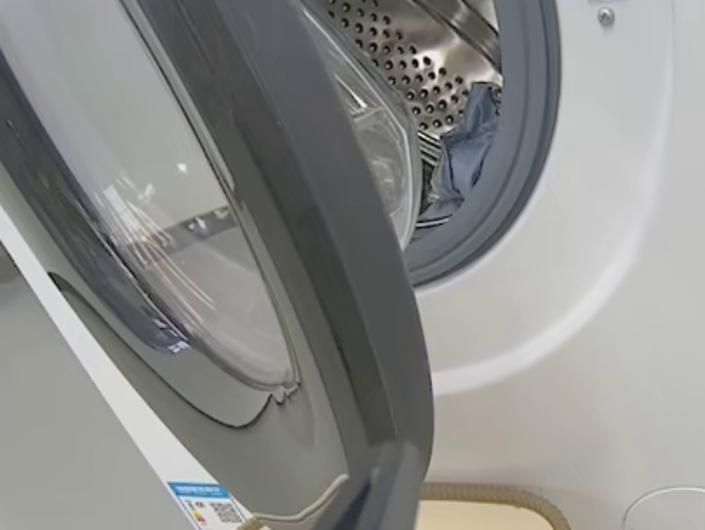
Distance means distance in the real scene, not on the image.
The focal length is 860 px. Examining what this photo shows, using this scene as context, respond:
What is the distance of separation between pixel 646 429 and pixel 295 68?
1.225 ft

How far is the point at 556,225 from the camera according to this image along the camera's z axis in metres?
0.49

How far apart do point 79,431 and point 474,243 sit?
2.908ft

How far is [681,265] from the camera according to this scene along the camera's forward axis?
0.44 meters

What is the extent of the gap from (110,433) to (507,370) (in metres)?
0.80

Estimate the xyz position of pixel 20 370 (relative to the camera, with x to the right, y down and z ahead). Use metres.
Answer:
(-0.530, 0.178, 1.556)

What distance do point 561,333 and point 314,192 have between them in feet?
1.03

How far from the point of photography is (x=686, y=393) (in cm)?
48.0

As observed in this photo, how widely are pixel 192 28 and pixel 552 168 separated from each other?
11.37 inches

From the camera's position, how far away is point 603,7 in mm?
413

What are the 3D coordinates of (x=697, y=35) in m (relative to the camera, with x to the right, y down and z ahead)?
(0.158, -0.108, 0.381)

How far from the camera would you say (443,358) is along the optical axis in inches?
22.53

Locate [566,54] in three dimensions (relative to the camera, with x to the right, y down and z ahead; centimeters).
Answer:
(10.9, -10.8, 43.4)

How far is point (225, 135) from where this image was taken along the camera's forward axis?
23.0cm

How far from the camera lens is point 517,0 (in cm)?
42.7

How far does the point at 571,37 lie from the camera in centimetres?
42.9

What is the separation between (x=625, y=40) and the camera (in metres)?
0.41
